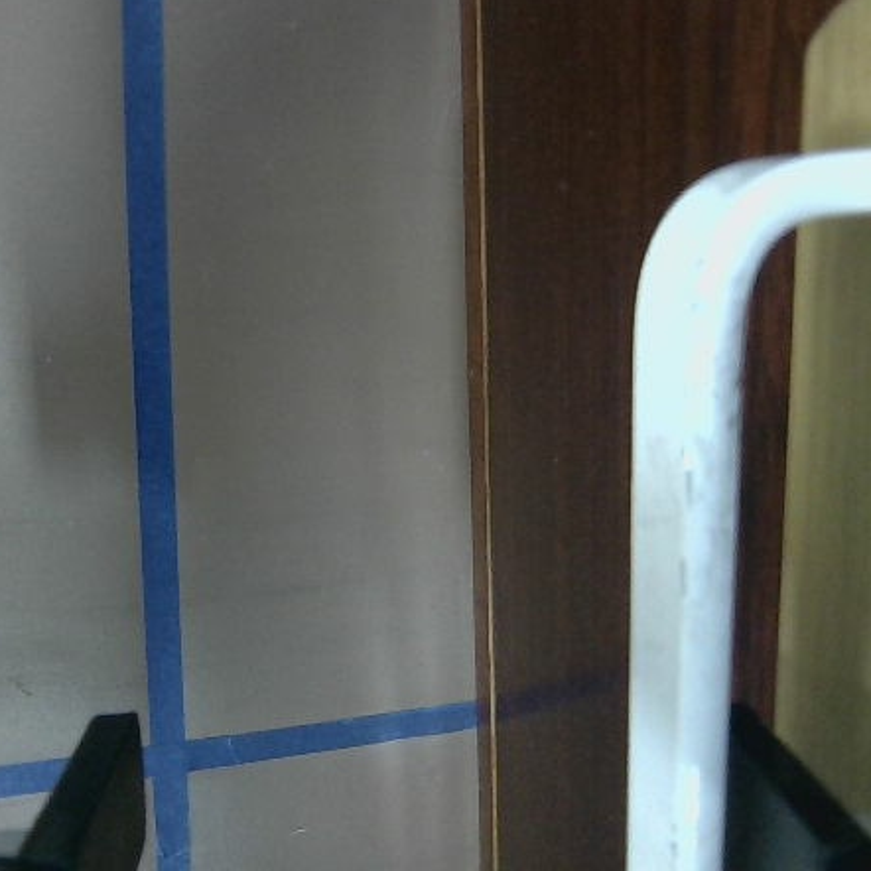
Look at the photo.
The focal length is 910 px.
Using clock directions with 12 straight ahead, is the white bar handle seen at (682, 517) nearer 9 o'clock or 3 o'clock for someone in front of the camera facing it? 9 o'clock
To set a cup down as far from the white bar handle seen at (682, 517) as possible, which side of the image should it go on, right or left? left
